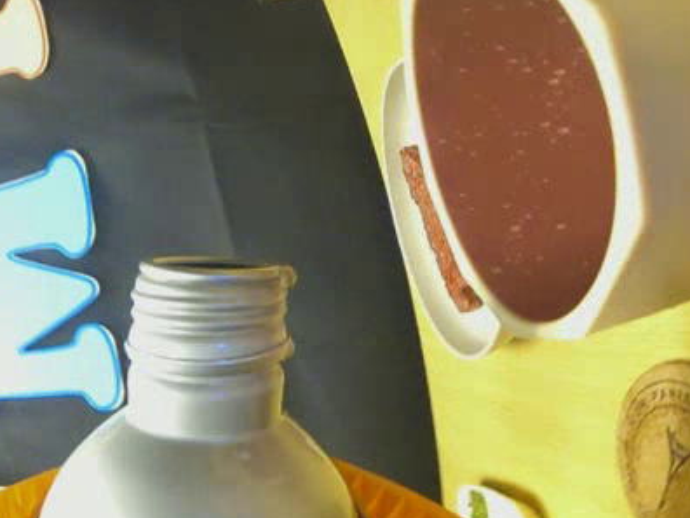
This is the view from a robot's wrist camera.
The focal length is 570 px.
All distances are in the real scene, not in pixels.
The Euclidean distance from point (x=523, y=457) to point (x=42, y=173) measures 25.0 inches.
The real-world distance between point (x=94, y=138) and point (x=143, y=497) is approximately 25.7 inches.
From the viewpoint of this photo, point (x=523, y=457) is 14.2 inches away.
